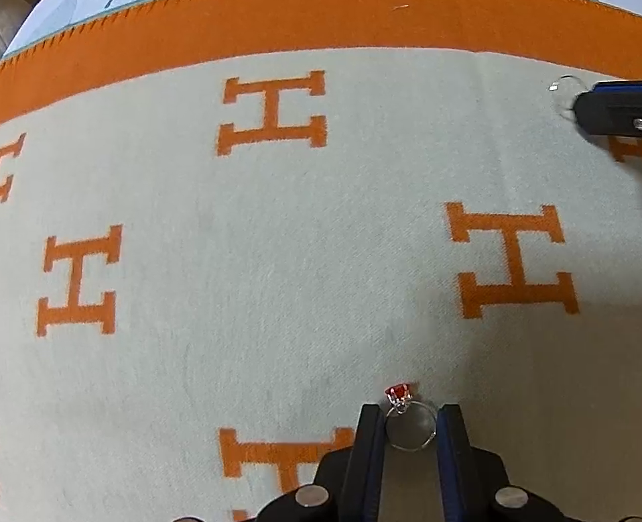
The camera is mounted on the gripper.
Is the spot at 350,8 out past 8 centimeters from the camera? Yes or no?
yes

Is the spot at 636,458 out past 25 centimeters from the camera? Yes or no?
no

Is the spot at 354,285 out past 9.4 centimeters from the camera? Yes or no?
yes

Is the spot at 272,190 out past 7 centimeters from the camera? Yes or no?
yes

